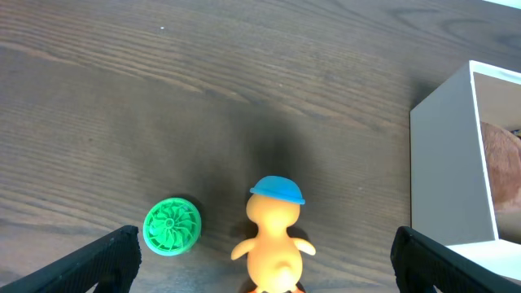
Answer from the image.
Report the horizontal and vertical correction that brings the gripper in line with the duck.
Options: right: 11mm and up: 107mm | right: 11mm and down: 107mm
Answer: right: 11mm and down: 107mm
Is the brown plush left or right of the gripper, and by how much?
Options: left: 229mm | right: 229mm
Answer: right: 229mm
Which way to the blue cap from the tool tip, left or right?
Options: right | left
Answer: right
